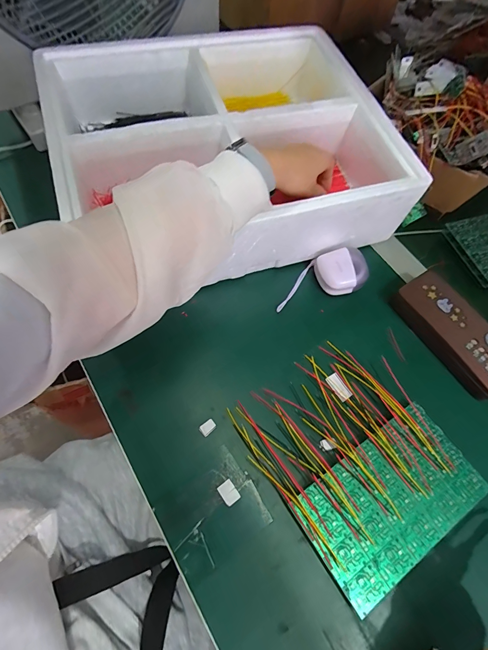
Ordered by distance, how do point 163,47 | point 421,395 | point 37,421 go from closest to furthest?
1. point 421,395
2. point 163,47
3. point 37,421

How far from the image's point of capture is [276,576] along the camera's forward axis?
0.960ft

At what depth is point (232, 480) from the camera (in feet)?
1.057

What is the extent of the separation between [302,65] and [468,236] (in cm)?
34.9

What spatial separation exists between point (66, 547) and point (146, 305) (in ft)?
0.914

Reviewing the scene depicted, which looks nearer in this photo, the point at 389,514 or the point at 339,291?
the point at 389,514

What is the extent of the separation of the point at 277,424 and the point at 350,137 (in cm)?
38.2

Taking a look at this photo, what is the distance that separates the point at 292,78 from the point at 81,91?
304mm

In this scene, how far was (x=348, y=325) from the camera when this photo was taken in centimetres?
39.9

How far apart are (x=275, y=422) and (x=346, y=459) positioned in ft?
0.252

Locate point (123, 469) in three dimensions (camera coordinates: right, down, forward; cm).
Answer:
(-14.3, 17.2, 39.2)

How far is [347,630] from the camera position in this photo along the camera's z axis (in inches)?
11.04

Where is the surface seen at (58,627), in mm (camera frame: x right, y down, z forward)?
(-142, 232, 253)

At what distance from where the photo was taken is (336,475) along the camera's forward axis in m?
0.320

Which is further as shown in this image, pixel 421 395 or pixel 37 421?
pixel 37 421

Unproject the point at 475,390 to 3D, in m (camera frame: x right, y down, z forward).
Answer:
(0.252, 0.071, 0.358)

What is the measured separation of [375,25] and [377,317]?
69.9 centimetres

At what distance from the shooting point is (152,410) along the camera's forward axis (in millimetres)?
340

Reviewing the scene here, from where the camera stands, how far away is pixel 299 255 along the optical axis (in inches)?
16.24

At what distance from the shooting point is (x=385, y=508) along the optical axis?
12.21 inches

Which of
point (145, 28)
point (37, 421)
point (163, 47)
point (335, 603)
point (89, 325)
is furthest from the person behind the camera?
point (37, 421)

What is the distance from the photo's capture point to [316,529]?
0.977 feet
